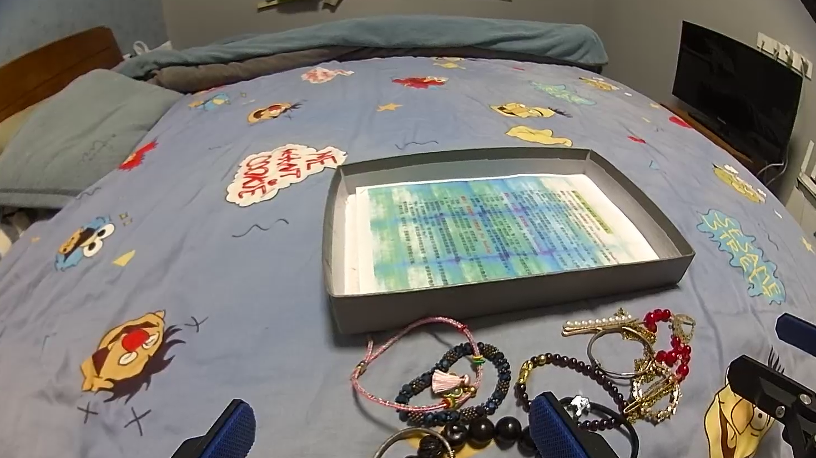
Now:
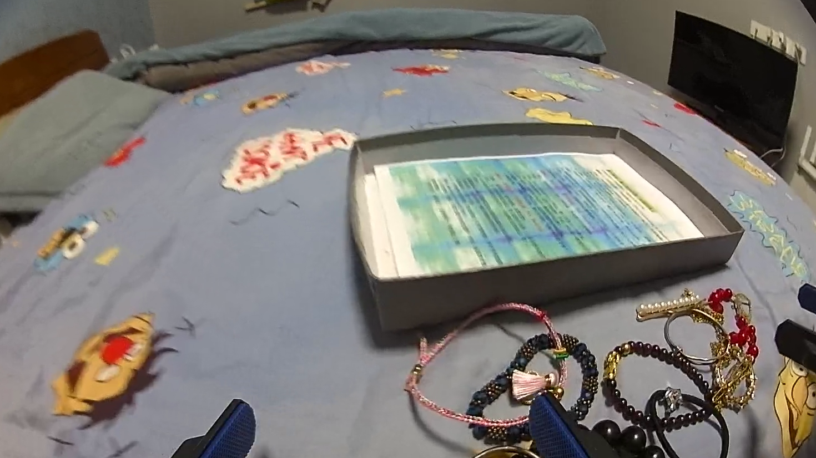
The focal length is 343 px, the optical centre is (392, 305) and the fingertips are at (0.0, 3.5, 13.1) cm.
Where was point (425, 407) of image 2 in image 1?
[361, 394]
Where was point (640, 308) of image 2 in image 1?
[566, 324]
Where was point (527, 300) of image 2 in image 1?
[457, 314]
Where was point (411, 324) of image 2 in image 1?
[362, 329]
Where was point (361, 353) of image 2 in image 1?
[322, 350]
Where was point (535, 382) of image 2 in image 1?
[451, 380]
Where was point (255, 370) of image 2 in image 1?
[242, 360]
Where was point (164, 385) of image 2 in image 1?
[174, 368]
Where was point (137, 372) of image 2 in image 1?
[152, 358]
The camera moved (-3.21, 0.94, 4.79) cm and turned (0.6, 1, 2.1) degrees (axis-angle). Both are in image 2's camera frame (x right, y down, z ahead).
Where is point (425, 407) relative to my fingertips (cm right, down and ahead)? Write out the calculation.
In image 1: (361, 394)
Lens distortion: small
With the camera's turn undone = (361, 394) rotated by (-0.6, -1, -2.1) degrees = (358, 399)
Disparity in x = 358 - 425 = -67 px
Pixels from centre = 358 - 392 = -34 px
Depth = (focal length * move right - pixels from centre * move ahead) / disparity = (343 * (-3.21) - (-34) * 4.79) / (-67) = (-1101.03 - (-162.86)) / (-67) = -938.17 / (-67) = 14.0 cm
Right of the camera = (x - centre x) * depth / focal length = (425 - 392) * 14.0 / 343 = 1.3 cm
Down from the camera = (y - centre y) * depth / focal length = (407 - 305) * 14.0 / 343 = 4.2 cm
From the fingertips = (right, down, depth) - fingertips = (1.3, 4.2, 14.0) - (0.0, 3.5, 13.1) = (1.3, 0.7, 0.9) cm
Between the fingers? maybe
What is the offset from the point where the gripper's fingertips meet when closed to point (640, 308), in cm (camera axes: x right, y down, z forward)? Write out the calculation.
In image 1: (566, 324)
Lens distortion: too large to triangulate
Estimated depth ~ 16.3 cm
Right of the camera ~ 14.6 cm
Down from the camera ~ 0.2 cm
From the fingertips = (right, down, depth) - fingertips = (14.6, 0.2, 16.3) - (0.0, 3.5, 13.1) = (14.6, -3.3, 3.2) cm
Between the fingers? no
